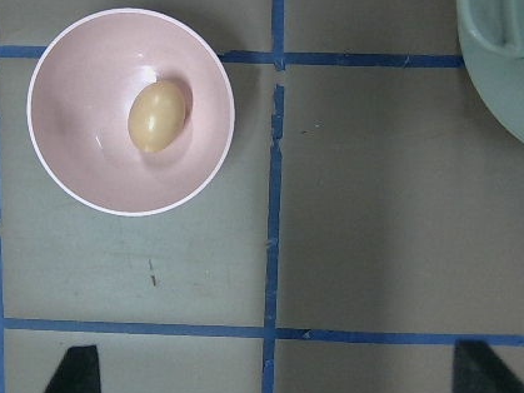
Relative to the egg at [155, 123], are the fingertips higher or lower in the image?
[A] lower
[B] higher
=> [A]
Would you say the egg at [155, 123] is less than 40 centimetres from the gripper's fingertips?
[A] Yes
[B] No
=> [A]
